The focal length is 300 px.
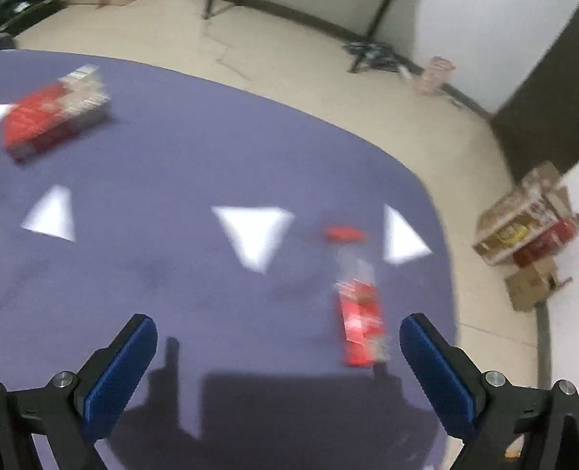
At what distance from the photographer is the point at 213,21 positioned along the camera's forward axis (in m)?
1.064

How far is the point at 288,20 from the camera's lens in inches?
49.47

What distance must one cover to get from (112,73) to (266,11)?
4.847 feet

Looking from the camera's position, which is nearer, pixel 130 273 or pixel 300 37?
pixel 130 273

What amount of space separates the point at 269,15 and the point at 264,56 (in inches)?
18.92

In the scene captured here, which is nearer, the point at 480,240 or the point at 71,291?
the point at 71,291

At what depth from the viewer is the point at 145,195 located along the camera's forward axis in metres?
0.153

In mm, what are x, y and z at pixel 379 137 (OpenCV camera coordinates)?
(309, -330, 964)

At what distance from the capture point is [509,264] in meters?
0.893

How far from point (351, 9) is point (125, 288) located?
158.5cm

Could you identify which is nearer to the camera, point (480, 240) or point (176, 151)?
point (176, 151)

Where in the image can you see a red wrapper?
[359,321]

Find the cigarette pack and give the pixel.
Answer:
(54, 118)

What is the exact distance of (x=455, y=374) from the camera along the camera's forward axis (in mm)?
65

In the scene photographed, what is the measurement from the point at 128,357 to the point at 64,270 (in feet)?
0.260

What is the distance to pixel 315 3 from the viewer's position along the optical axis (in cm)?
118.1

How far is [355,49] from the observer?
119.0cm

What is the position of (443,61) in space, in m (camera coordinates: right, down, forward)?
(0.719, -0.785, 1.087)

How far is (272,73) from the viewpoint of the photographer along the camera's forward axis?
959 mm
